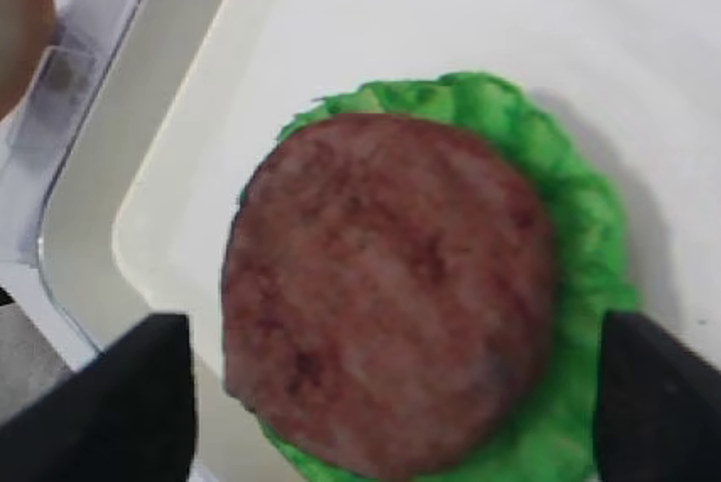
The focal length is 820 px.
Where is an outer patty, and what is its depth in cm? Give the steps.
Location: (389, 276)
Opposite edges: (354, 471), (424, 121)
Apparent size = √((424 − 354)² + (471 − 121)²) = 357 px
True size ≈ 8.5 cm
Distance = focal length × true size / apparent size = 820 × 8.5 / 357 = 19.5 cm
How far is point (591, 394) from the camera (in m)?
0.195
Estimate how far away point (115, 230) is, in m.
0.316
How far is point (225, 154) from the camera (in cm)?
28.9
